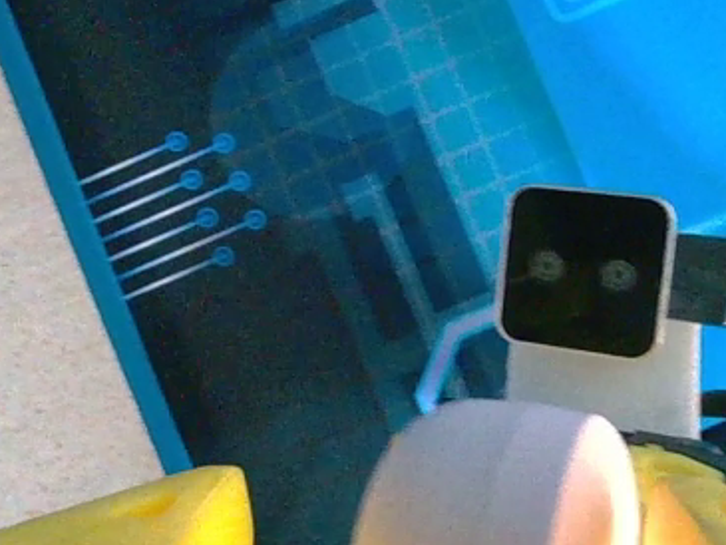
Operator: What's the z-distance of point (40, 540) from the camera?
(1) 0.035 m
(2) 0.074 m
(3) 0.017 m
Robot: 2
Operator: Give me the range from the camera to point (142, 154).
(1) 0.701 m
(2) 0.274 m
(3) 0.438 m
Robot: 1
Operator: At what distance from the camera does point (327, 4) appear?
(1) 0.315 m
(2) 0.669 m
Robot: 2
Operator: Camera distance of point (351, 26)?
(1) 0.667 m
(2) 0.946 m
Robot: 1
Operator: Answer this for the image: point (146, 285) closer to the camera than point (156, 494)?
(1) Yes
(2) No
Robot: 2
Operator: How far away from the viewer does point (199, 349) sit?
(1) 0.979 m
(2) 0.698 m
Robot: 2
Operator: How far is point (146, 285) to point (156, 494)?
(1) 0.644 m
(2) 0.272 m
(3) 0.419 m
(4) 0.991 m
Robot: 1
